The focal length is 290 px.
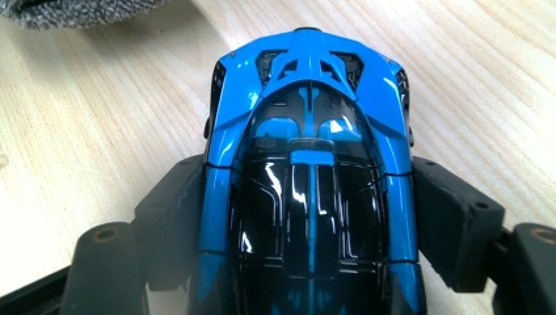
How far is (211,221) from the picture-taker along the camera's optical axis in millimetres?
75

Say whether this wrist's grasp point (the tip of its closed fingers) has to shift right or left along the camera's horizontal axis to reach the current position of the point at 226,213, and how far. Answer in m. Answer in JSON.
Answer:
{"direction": "left", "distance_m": 0.022}

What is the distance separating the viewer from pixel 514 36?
0.13 m

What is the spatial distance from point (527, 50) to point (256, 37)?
124 millimetres

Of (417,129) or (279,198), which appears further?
(417,129)

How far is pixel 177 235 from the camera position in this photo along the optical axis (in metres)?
0.07

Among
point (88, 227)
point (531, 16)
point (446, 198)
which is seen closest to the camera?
point (446, 198)

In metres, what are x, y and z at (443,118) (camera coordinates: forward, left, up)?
(0.118, -0.069, 0.016)

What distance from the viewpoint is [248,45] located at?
0.290 feet

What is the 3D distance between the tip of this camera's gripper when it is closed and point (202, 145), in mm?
41

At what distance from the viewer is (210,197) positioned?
76mm

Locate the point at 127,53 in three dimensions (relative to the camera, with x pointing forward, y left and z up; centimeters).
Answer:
(13.1, 6.9, 4.8)

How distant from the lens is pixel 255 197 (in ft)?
0.24

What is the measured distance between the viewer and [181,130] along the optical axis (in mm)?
117

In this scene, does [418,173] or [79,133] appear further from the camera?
[79,133]

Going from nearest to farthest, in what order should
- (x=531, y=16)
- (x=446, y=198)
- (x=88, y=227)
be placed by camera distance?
(x=446, y=198) → (x=88, y=227) → (x=531, y=16)

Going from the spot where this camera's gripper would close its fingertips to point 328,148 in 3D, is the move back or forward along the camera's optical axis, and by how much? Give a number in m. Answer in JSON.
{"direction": "back", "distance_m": 0.036}

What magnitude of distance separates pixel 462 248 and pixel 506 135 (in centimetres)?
7.8

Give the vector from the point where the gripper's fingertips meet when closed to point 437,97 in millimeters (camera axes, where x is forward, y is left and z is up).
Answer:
(9, -59, 32)

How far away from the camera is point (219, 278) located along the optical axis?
0.07m

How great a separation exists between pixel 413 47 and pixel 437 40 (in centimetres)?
1.2

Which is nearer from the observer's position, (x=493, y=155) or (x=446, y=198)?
(x=446, y=198)

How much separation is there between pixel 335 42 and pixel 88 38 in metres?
0.12

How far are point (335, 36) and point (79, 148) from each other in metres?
0.11

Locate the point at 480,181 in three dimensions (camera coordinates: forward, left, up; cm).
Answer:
(10.9, -7.8, -0.9)

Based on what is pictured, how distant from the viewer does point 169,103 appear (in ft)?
0.40

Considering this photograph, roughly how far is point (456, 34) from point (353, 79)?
0.278 feet
